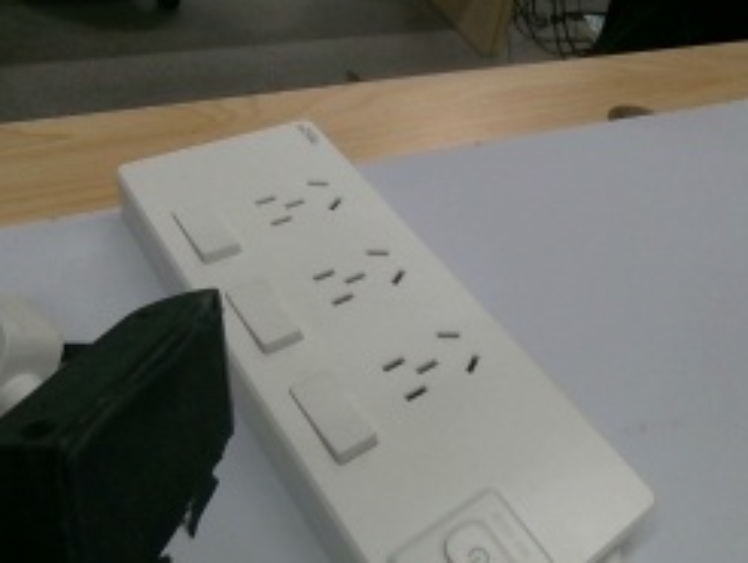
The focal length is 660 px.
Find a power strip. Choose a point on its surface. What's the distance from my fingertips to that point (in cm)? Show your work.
Where the fingertips would meet: at (503, 321), depth ≈ 11.4 cm
Power strip: at (466, 494), depth ≈ 19.0 cm
Ahead = object depth − fingertip depth = 19.0 − 11.4 = 7.6 cm
Right of the fingertips ≈ -0.4 cm
Down from the fingertips ≈ 5.5 cm
Straight-line distance = √(ahead² + right² + down²) = √(7.6² + (-0.4)² + 5.5²) = 9.4 cm
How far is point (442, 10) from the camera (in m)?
1.846
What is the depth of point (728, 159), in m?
0.391
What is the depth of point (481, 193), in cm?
32.4
